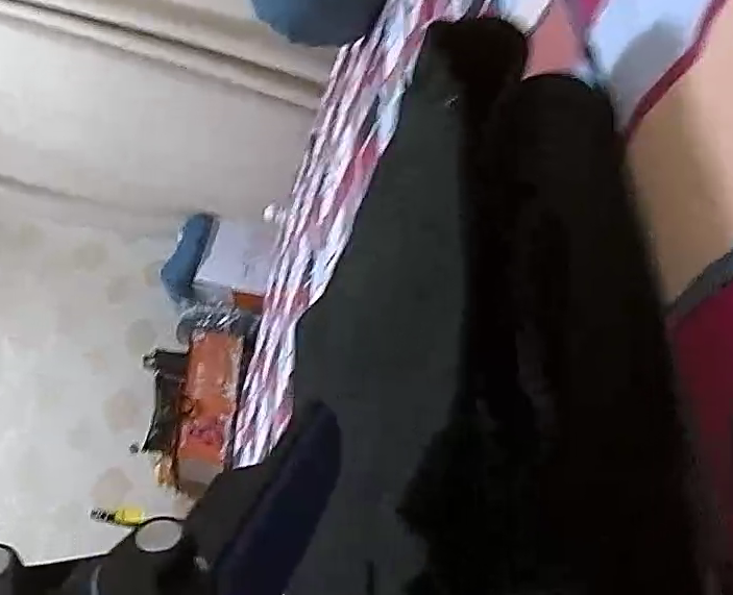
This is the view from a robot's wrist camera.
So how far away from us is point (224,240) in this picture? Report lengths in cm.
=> 259 cm
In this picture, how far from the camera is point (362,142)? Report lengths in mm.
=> 759 mm
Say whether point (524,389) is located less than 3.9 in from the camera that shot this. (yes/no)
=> no
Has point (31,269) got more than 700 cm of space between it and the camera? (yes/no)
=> no
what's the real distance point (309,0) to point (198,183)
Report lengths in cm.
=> 160 cm
